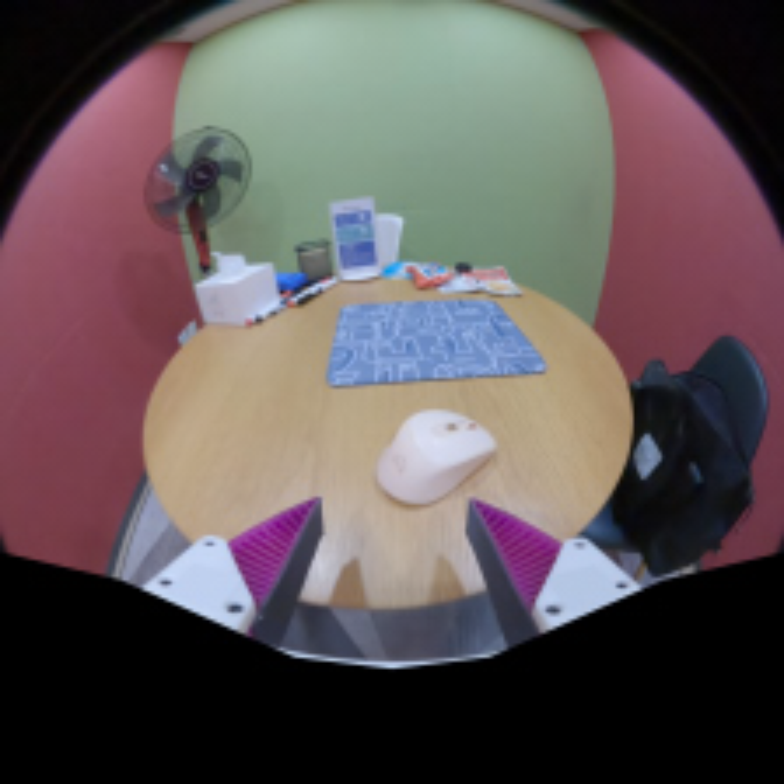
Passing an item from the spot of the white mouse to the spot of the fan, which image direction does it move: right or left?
Left

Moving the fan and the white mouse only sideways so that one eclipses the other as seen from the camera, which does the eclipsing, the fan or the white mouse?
The white mouse

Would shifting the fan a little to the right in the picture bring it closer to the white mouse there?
Yes

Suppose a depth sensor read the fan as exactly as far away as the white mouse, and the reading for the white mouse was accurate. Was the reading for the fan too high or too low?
Too low

